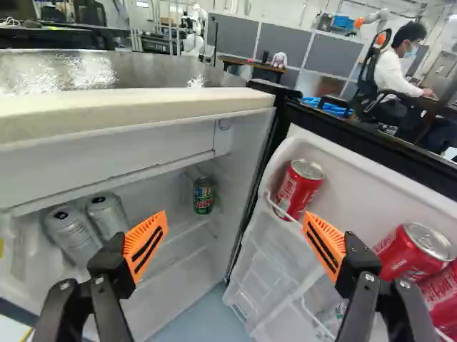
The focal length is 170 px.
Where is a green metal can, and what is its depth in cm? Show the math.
Position in the image: (203, 196)
Edges: (193, 195), (215, 195)
Apparent size = 215 - 193 = 22 px
Physical size: about 6.4 cm
Distance = focal length * physical size / apparent size = 170 * 6.4 / 22 = 49.5 cm
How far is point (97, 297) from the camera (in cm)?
9.2
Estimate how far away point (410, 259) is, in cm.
18.7
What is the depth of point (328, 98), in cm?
268.0
